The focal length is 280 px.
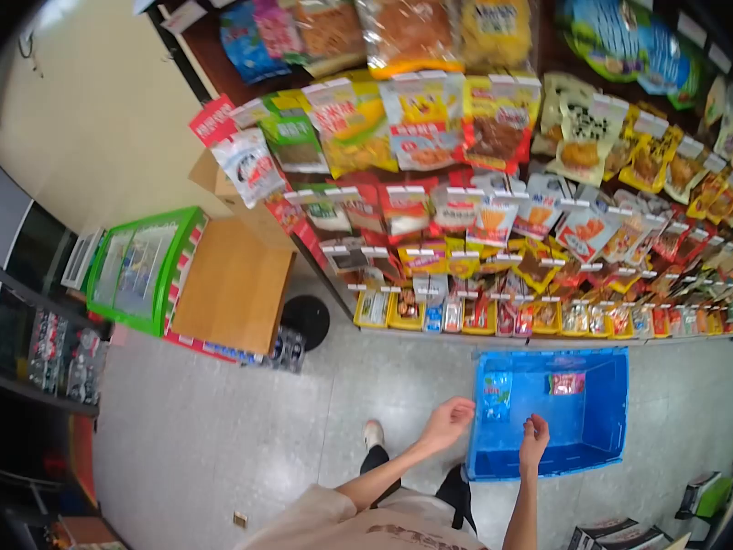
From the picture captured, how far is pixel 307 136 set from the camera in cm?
56.5

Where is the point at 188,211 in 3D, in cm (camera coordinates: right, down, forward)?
(-88.6, -32.5, 116.9)

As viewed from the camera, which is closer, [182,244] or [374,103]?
[374,103]

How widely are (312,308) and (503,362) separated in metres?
1.076

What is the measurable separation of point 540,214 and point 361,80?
0.591 metres

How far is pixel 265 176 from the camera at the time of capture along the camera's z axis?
23.48 inches

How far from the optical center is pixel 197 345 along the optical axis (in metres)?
1.227

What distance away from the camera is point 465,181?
24.10 inches

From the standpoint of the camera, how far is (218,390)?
62.20 inches

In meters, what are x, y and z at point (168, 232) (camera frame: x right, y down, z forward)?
(-1.106, -0.248, 1.276)

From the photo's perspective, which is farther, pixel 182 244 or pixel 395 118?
pixel 182 244

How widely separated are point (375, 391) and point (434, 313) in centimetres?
53.8

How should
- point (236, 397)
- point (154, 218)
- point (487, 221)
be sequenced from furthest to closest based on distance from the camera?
point (236, 397), point (154, 218), point (487, 221)

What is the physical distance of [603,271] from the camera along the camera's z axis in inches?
30.80

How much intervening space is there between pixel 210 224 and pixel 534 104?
1.412 meters

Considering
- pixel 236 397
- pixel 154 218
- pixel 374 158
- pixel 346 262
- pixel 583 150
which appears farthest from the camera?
pixel 236 397

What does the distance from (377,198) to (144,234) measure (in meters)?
1.568

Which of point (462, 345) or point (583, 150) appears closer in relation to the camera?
point (583, 150)

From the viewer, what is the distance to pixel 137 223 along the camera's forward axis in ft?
4.319

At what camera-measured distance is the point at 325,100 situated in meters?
0.415

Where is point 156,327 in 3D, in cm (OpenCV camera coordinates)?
(-93.4, 21.9, 97.3)

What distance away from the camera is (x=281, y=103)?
1.619 ft

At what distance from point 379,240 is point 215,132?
0.577 metres
